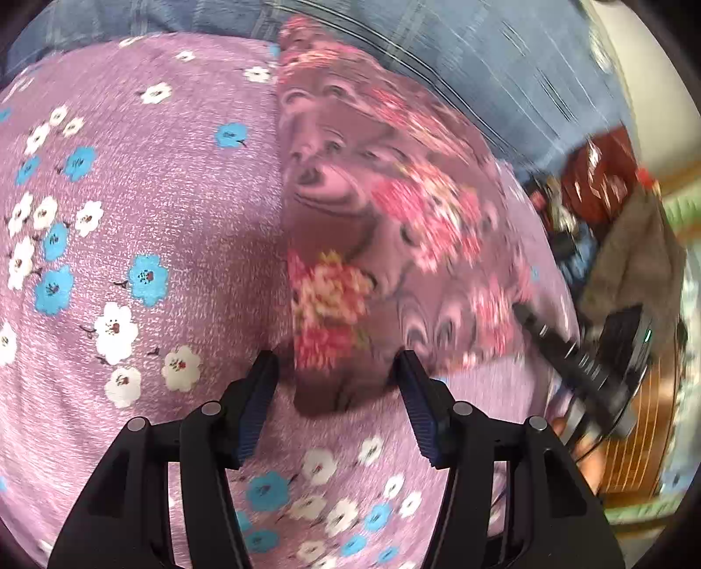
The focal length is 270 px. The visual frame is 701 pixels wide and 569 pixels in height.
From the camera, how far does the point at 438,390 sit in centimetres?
9.2

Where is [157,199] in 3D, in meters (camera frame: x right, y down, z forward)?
(-0.095, -0.046, 0.113)

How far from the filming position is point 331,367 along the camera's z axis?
11.8 centimetres

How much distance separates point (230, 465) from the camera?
2.41 inches

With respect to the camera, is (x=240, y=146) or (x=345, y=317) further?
(x=240, y=146)

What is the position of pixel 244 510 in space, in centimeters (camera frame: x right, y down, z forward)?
(-5.0, 11.9, 10.0)

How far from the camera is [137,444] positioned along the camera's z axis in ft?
0.17

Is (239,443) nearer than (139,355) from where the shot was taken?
Yes

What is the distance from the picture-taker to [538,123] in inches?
12.57

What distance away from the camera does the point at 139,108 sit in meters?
0.12

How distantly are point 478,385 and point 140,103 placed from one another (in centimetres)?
34.6

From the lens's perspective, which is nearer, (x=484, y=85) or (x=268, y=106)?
(x=268, y=106)

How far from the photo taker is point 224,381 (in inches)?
4.48

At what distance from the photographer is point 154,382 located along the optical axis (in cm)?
9.6

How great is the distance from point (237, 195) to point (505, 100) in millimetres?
431

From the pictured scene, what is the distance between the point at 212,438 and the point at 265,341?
68mm

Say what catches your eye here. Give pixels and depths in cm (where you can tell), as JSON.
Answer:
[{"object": "folded floral garment", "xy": [373, 210]}, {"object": "purple flowered blanket", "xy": [132, 197], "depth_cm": 10.7}]

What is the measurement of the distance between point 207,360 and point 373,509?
5.64 inches
